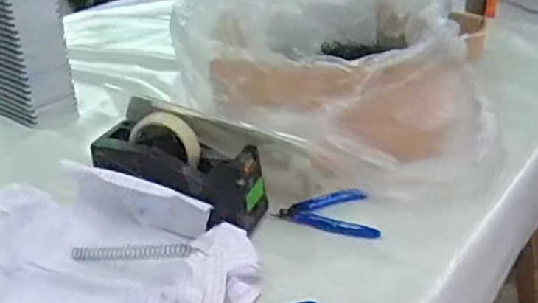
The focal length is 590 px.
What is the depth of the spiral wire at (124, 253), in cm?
63.2
